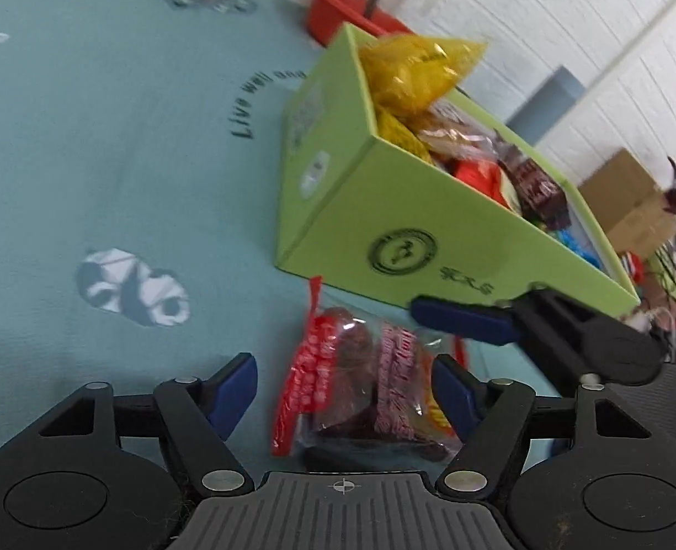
[request] Please report the distance between the lens and the teal-clothed table at pixel (37,167). A rough figure will do.
[reply] approx. 159 mm
[request] Which object, the white brick wall at pixel (588,1) or point (582,377), has more distance to the camera?
[reply] the white brick wall at pixel (588,1)
[request] For this image, determine the depth of point (400,338). A rough figure will do.
[reply] approx. 181 mm
[request] What's the depth of point (410,264) in this frame? A rough figure will do.
[reply] approx. 214 mm
[request] Please compare point (218,80) and point (593,415) and say which is nearer to the camera.
[reply] point (593,415)
[request] How far does point (479,349) lie from the point of view of this shot? A rough figure will do.
[reply] approx. 270 mm
[request] Length of the straight line joining the white brick wall at pixel (588,1) and the teal-clothed table at pixel (37,167)? A rough figure will do.
[reply] approx. 817 mm
